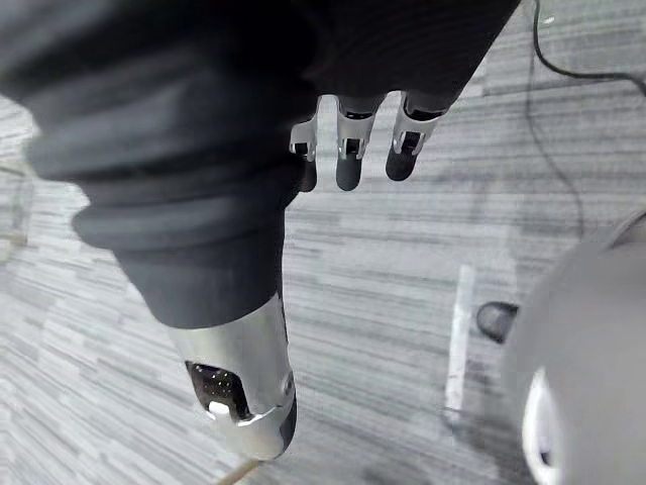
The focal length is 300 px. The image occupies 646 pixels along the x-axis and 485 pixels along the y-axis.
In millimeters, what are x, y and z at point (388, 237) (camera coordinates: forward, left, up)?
(614, -147, 29)

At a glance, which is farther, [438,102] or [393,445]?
[393,445]

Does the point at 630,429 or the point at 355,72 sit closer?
the point at 355,72

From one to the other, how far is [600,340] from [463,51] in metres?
0.169

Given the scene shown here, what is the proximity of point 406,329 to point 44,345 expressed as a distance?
4.537ft

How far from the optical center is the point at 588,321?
0.548 ft

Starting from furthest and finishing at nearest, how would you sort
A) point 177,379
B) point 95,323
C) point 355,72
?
point 95,323 > point 177,379 > point 355,72

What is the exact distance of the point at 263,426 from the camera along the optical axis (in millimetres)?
62

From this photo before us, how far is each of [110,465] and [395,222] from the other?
1.108 metres

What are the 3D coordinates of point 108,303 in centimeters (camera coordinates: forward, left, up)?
(102.3, 69.4, -17.2)

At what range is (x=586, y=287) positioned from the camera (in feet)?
0.593

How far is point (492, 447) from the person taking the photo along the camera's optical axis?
487 mm

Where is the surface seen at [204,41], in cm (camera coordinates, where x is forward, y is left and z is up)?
(3.7, 1.3, 2.6)

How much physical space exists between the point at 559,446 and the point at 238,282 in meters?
0.197

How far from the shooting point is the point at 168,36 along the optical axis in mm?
35

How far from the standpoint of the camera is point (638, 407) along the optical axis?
13.3 cm

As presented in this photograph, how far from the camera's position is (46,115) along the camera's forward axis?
0.137 ft

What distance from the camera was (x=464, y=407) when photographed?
511mm

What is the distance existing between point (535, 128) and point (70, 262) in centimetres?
148.9

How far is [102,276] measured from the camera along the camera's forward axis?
105.9 centimetres

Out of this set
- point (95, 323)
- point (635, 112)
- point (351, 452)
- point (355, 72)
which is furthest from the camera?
point (95, 323)

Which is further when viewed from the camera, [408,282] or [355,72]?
[408,282]

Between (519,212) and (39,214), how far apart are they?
178.6 cm
